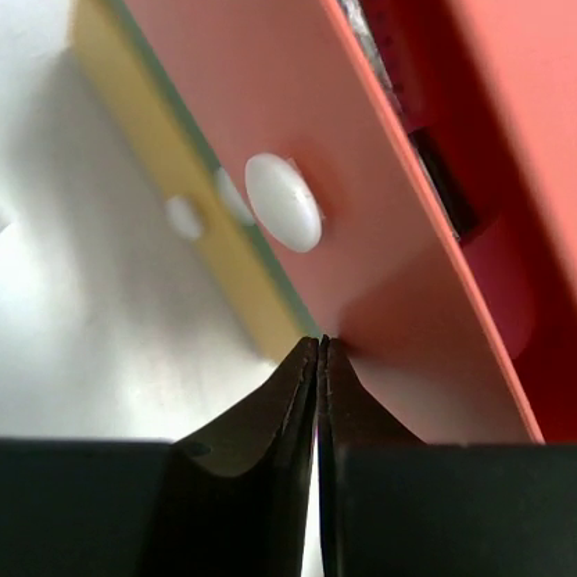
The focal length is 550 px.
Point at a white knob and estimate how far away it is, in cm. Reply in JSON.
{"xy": [282, 204], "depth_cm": 10.8}
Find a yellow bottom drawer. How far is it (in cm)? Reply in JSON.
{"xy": [161, 171], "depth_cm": 25.1}
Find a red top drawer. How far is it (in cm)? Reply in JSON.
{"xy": [355, 247], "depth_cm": 11.1}
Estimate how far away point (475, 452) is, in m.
0.034
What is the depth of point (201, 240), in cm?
26.7
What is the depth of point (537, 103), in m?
0.093
